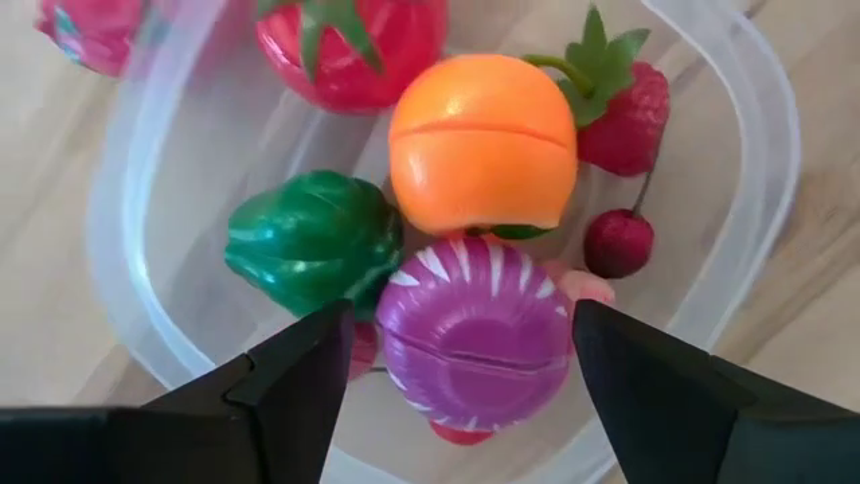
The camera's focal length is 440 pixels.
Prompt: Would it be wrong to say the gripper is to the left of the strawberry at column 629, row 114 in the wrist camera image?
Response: no

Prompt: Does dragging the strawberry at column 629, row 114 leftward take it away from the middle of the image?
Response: no

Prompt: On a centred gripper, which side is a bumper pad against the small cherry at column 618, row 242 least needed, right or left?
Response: left

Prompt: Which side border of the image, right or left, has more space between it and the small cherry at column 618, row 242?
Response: left

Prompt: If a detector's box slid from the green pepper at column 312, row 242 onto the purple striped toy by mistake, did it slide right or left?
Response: right

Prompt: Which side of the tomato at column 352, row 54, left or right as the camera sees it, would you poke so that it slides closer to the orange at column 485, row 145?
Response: left

